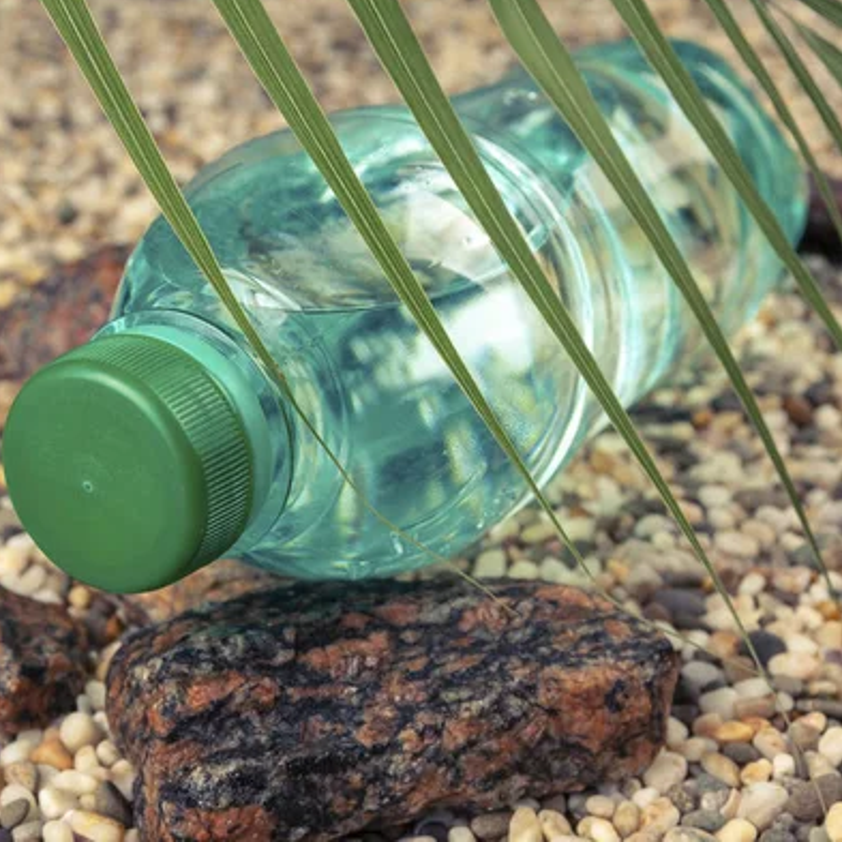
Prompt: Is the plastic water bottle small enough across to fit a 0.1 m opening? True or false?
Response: true

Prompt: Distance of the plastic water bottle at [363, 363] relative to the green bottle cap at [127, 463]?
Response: around 0.042 m

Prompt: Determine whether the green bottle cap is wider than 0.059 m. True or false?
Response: false

